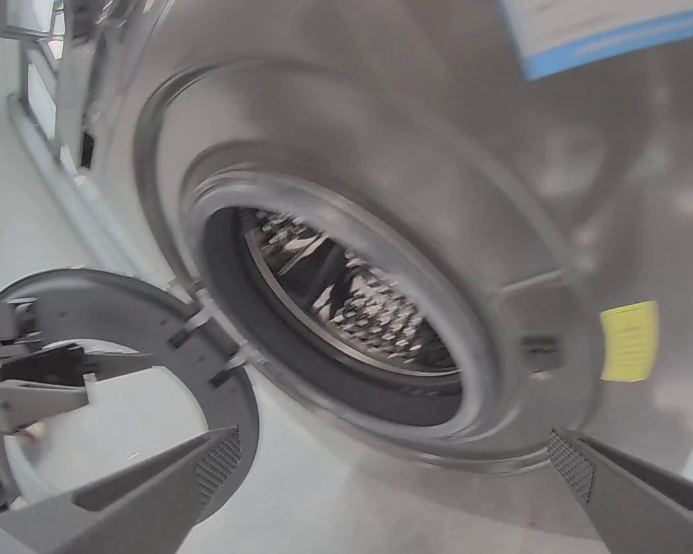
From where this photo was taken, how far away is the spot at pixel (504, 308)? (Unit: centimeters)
about 15.4 centimeters
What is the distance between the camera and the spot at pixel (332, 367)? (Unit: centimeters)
about 43.7 centimeters
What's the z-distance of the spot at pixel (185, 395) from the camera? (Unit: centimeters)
about 41.5 centimeters
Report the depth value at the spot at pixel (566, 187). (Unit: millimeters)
about 93 millimeters
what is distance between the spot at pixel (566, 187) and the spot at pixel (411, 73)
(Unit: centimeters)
about 6.5 centimeters
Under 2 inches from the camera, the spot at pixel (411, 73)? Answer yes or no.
no
